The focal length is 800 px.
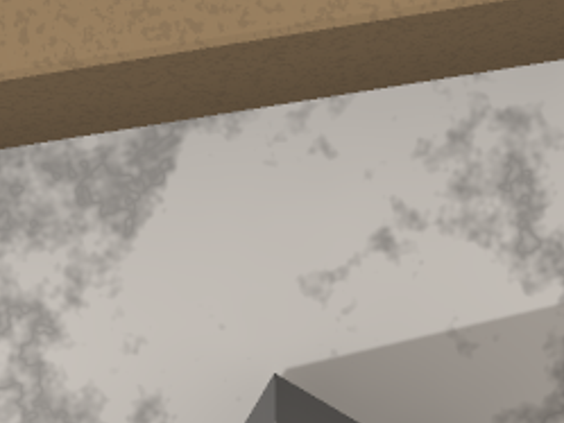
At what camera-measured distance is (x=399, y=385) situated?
0.14 meters

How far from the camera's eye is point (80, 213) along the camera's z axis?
13.7cm

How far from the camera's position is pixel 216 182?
0.451ft

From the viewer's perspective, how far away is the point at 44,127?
0.12 m

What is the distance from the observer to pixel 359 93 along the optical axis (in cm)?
13.9

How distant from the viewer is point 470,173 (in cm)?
13.8

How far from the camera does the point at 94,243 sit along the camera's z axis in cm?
13.7

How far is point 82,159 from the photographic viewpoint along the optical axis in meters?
0.14

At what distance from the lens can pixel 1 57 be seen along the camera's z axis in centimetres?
9.2
